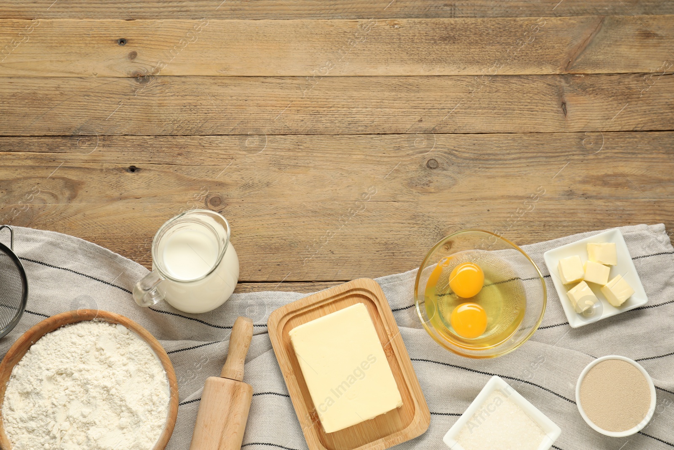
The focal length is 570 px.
- With the gripper opened to 20 centimetres, will the glass bowl with eggs located at (479, 294) fit between the fingers?
Options: No | Yes
- Yes
- Need depth of the white square bowl located at (615, 271) from the camera.
Options: 130.5 centimetres | 28.9 centimetres | 61.4 centimetres
- 61.4 centimetres
- What's the straight distance from the small glass bowl located at (510, 275) over to the glass bowl with eggs located at (479, 294)?
Options: 3.9 centimetres | 2.0 centimetres
- 3.9 centimetres
- Report the depth value at the block of butter located at (345, 367).
Options: 89.3 centimetres | 57.0 centimetres
- 57.0 centimetres
- Judging by the image, how wide do you think the block of butter located at (345, 367) is?
Options: 29.4 centimetres | 55.3 centimetres | 15.6 centimetres | 8.3 centimetres
- 8.3 centimetres
- What's the small glass bowl located at (510, 275)'s width?
Options: 71.7 centimetres | 24.2 centimetres | 14.0 centimetres | 41.7 centimetres
- 14.0 centimetres
- The glass milk jug — how wide is it in reality?
Options: 10.7 centimetres | 22.9 centimetres
- 10.7 centimetres
